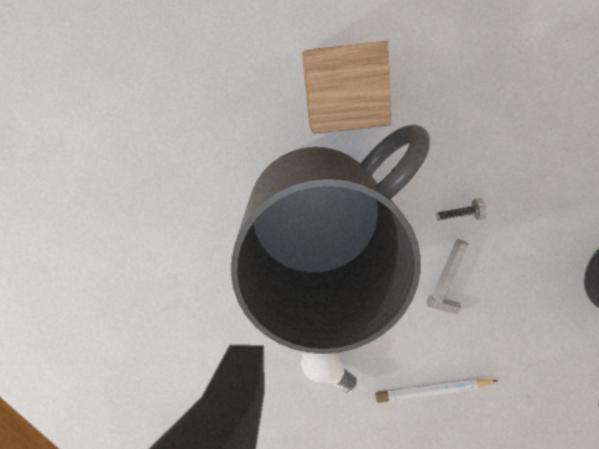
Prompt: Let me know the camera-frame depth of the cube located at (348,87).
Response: 23.2 cm.

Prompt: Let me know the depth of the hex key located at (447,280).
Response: 30.6 cm.

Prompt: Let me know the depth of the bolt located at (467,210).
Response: 29.0 cm.

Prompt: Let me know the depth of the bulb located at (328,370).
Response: 30.6 cm.

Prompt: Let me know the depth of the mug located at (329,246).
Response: 30.1 cm.

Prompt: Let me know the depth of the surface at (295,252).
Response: 30.2 cm.

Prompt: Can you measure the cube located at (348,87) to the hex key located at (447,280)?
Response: 15.3 cm.

